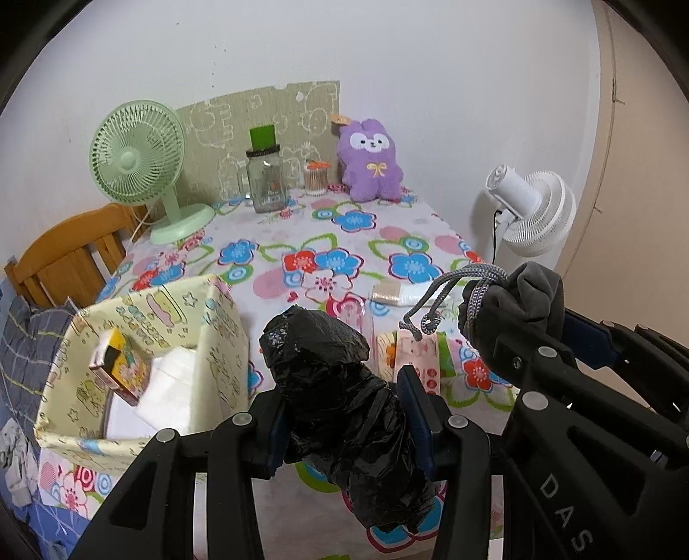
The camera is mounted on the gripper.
[request] How far are the spot at pixel [371, 222] and the small flat packet near [396, 295] from each other?
A) 56 mm
B) 89 mm
C) 220 mm
D) 140 mm
[reply] C
[request] In the actual world, the open box near [142, 357] is how far from the tabletop near [275, 241]?
A) 193 mm
B) 644 mm
C) 431 mm
D) 289 mm
[reply] D
[request] Estimate the camera's range to the spot at pixel [252, 259].
A) 399 mm
B) 217 mm
[reply] A
[request] The green desk fan near [142, 168] from the white floor fan near [534, 211], distance?
A) 578 mm
B) 926 mm
C) 1485 mm
D) 2380 mm
[reply] B
[request] Find the depth of the white floor fan near [534, 211].
A) 577 mm
B) 125 mm
C) 58 mm
D) 269 mm
[reply] A
[request] Determine whether the open box near [142, 357] or the purple plush toy near [370, 161] is closer to the camera.
A) the open box
B) the purple plush toy
[reply] A
